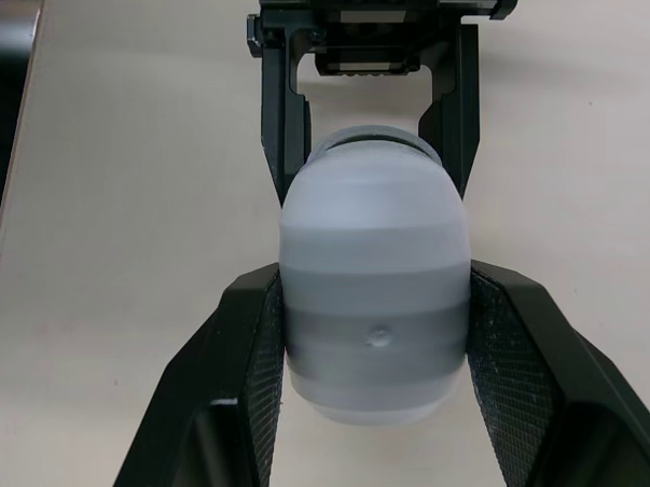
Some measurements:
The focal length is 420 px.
I need to know if the pale grey lid near column 373, row 298 is closer than 0.062 m to the camera. Answer: No.
I need to know if pixel column 1, row 69 is closer than 0.1 m to the camera. Answer: No.
I need to know if pixel column 268, row 421 is closer than 0.04 m to the camera. Answer: No.
I need to know if pixel column 374, row 135 is closer than 0.055 m to the camera. Answer: No.
I need to know if pixel column 383, row 37 is closer than 0.3 m to the camera. Answer: Yes.
I need to know if pixel column 55, row 47 is closer than 0.3 m to the camera. Answer: Yes.
From the camera, how far is pixel column 22, row 92? I need it in metres. Answer: Roughly 0.21 m.
